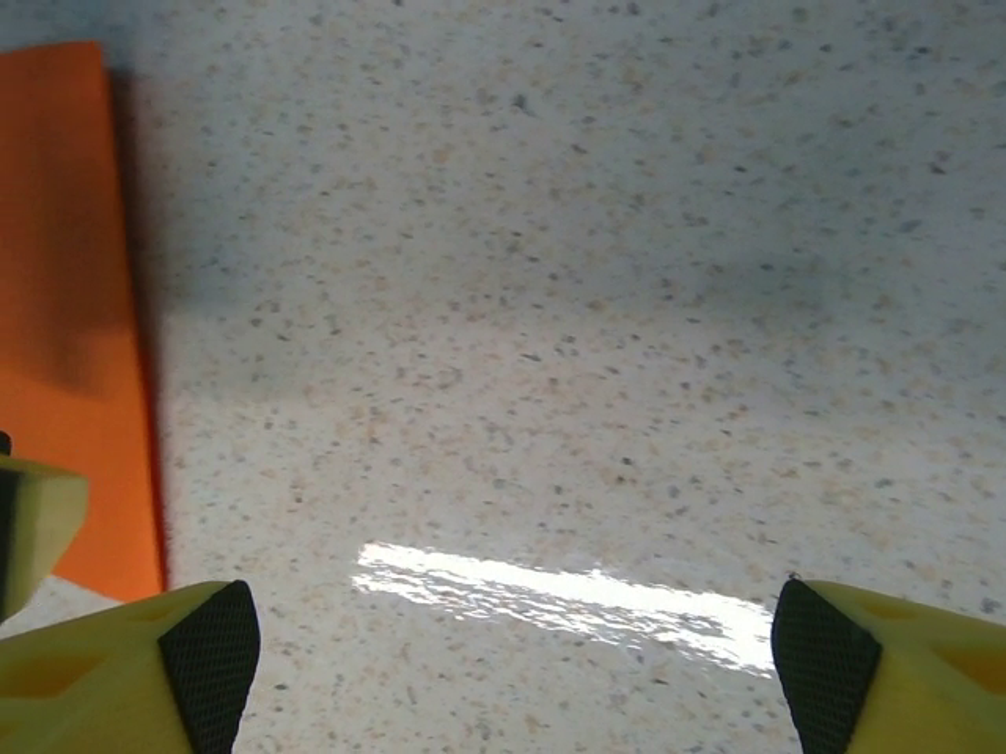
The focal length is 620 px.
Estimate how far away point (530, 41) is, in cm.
16.1
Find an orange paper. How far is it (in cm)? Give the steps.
Location: (74, 409)
Opposite edges: (39, 48), (91, 587)
Apparent size = √((91 - 39)² + (587 - 48)²) = 542 px
Actual size ≈ 20.6 cm
Depth = focal length × actual size / apparent size = 620 × 20.6 / 542 = 23.6 cm
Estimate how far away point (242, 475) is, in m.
0.214
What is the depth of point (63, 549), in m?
0.161
